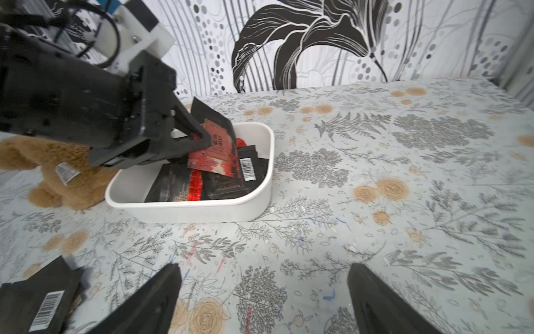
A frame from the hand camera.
Question: How far is the white storage box at pixel 202,212 from the end effector fingertips? I need it in inches. Tell me briefly.
Answer: The gap is 6.6 inches.

Question: whats the distance to the black-and-red tea bag at pixel 215,138 from the gripper fingers
I need it in inches. Tell me briefly.
Answer: Approximately 7.3 inches.

Question: how far forward must the claw go to be level with the brown teddy bear at pixel 72,185
I need it in inches. Tell me briefly.
Answer: I'd say 7.2 inches.

Question: Could you tell me how far to the left or right the brown teddy bear at pixel 72,185 is from the fingers? I need it in inches. Tell me briefly.
Answer: For the brown teddy bear at pixel 72,185: 11.8 inches left.

